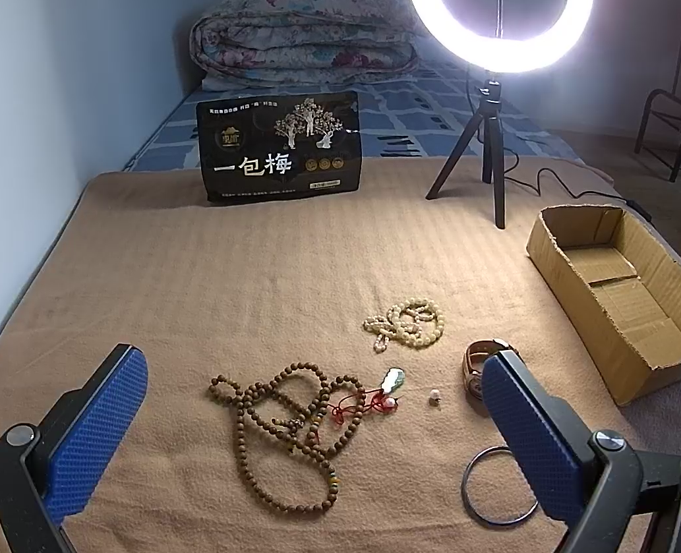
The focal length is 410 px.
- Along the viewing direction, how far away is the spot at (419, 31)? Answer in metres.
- I'd estimate 1.082 metres.
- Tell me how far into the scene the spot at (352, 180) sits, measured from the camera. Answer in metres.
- I'd say 0.607 metres.
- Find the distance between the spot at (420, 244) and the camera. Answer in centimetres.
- Estimated at 51.6 centimetres.
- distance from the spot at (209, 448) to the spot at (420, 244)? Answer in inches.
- Around 13.8 inches, point to point.
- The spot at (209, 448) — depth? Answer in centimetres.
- Depth: 30.2 centimetres.
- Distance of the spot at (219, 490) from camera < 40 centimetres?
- yes
